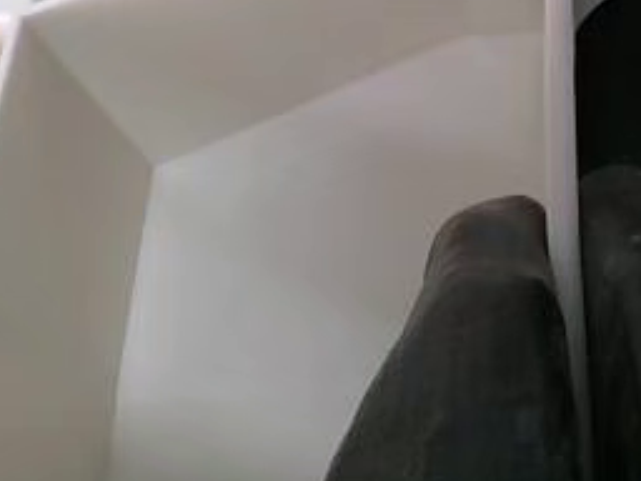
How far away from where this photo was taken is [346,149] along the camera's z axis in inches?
5.53

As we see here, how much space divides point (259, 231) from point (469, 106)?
3.3cm

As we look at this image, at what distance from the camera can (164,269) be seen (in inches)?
5.61

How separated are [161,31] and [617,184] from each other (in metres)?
0.063

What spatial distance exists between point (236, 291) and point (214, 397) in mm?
14

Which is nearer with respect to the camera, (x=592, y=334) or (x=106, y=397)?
(x=592, y=334)

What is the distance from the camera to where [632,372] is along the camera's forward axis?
6.3 cm

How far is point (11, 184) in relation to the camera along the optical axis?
12.0 cm

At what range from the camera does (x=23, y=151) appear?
0.123 m

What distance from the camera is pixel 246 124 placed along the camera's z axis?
0.146m

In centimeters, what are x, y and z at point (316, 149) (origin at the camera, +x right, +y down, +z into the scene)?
(0.0, -1.3, 14.2)

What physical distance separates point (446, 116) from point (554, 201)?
55 mm

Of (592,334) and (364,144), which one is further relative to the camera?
(364,144)

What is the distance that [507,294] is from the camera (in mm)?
69

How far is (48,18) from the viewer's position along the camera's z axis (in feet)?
0.403

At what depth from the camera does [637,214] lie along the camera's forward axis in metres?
0.080

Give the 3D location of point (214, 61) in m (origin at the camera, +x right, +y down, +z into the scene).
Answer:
(-0.013, -0.023, 0.134)

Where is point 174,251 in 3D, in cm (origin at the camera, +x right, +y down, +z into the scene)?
(-1.9, 0.1, 14.3)

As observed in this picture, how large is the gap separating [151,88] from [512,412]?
0.088 metres
